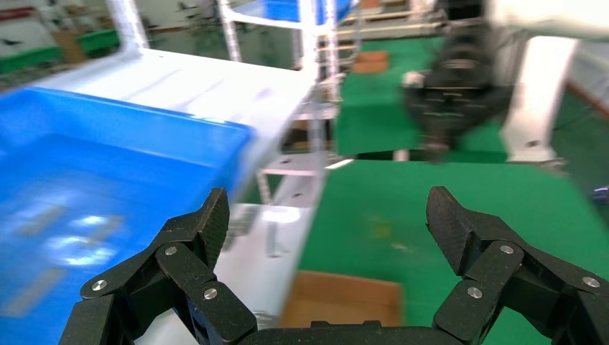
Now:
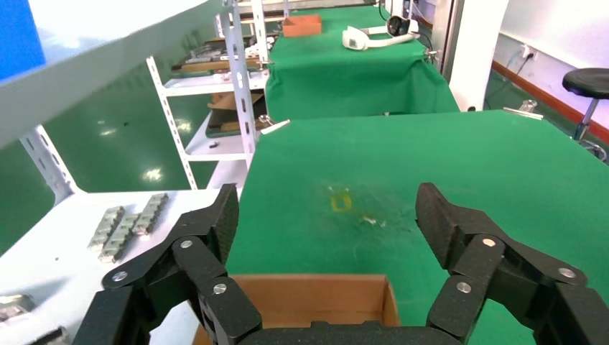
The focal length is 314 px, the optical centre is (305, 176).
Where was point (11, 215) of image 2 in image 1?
hidden
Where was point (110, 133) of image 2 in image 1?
hidden
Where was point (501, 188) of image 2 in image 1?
hidden
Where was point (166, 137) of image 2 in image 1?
hidden
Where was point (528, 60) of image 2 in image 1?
out of view
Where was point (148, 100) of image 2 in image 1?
hidden
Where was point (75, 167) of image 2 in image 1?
hidden
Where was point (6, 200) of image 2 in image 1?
hidden
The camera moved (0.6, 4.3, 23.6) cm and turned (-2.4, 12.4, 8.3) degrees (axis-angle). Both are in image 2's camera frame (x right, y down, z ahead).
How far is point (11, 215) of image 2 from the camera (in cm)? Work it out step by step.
Match in image 1: hidden, so can't triangulate
Depth by eye ≈ 164.3 cm
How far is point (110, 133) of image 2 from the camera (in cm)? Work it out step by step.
Match in image 1: hidden, so can't triangulate
Depth by eye ≈ 220.9 cm
